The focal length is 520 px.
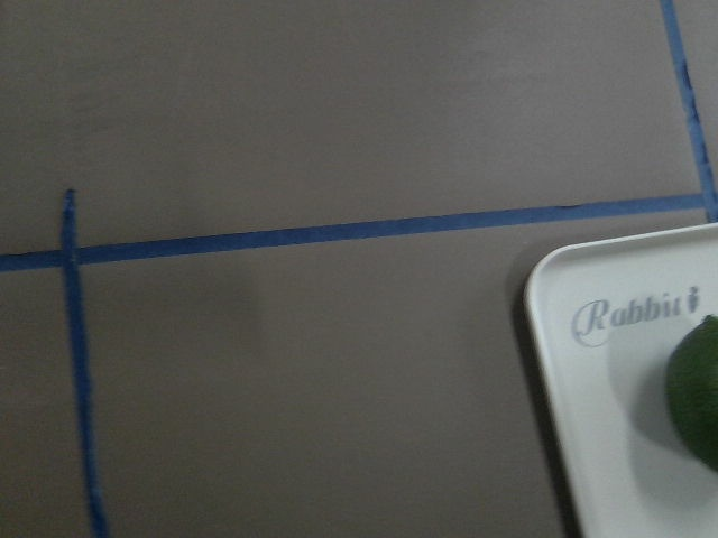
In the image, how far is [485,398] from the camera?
312 millimetres

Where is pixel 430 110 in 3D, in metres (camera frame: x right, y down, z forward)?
(0.045, -0.103, 0.331)

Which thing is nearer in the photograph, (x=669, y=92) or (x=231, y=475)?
(x=231, y=475)

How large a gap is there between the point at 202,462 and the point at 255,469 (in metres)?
0.030

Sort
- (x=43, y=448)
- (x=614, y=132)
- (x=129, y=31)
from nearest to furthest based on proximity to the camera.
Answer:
(x=43, y=448), (x=129, y=31), (x=614, y=132)

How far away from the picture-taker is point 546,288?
322mm

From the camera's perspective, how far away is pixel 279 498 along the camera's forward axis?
29.5 cm

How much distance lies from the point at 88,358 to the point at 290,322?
11.5 centimetres

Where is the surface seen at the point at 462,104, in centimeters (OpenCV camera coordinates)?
(6.6, -10.7, 33.4)

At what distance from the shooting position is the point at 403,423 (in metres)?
0.307

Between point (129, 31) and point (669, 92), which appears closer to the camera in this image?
point (129, 31)

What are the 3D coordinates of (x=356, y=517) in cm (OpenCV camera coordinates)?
(-0.2, 14.0, 29.8)

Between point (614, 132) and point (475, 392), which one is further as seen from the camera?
point (614, 132)

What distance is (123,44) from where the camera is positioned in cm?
31.8

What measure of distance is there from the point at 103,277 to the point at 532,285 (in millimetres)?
251

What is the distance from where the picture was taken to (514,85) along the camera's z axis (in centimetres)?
33.9

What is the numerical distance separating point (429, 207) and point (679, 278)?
0.167 m

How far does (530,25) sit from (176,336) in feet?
0.985

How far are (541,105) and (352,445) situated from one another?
0.245 m

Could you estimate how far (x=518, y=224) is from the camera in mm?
328

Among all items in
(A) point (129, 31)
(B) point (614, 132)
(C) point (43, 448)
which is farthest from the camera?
(B) point (614, 132)

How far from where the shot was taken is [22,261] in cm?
29.8

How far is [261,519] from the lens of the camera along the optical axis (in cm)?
29.3
